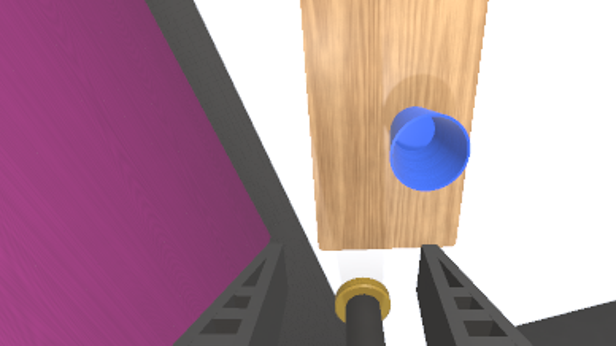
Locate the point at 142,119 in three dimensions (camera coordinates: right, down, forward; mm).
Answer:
(-348, -109, 840)

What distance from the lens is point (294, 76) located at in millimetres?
453

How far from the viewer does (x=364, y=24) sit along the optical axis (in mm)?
425

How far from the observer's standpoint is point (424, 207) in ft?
1.64

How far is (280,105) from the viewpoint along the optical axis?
46.7 centimetres

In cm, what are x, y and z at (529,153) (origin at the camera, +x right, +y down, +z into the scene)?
(29.6, -2.6, 45.9)

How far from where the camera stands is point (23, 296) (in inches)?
18.35

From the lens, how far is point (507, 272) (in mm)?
528

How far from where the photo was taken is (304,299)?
1.39m

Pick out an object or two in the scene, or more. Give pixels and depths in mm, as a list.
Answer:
- cup [427, 148]: 456 mm

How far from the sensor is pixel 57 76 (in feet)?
2.18
